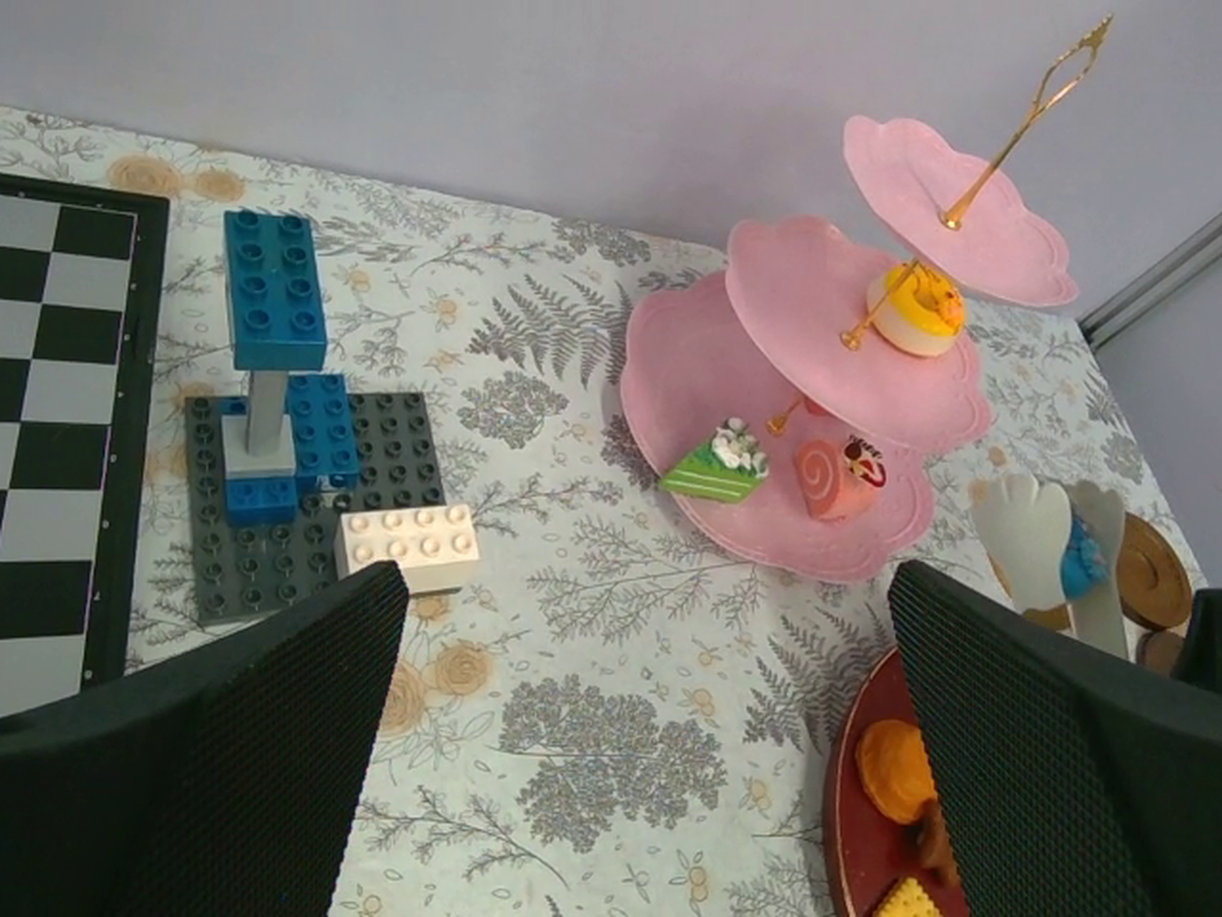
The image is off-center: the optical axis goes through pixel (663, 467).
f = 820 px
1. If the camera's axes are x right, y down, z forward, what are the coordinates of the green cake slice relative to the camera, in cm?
[3.8, 0.1, 52.1]
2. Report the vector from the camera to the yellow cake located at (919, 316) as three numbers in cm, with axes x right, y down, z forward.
[16.9, -9.9, 54.2]
